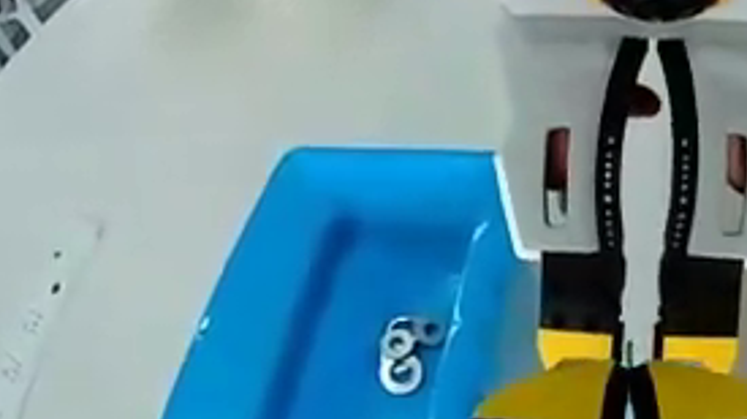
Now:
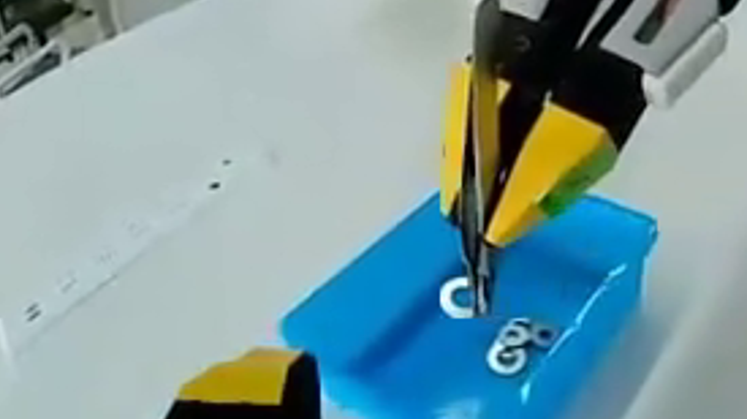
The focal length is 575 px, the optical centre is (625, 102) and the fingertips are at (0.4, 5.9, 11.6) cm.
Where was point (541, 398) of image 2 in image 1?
[450, 405]
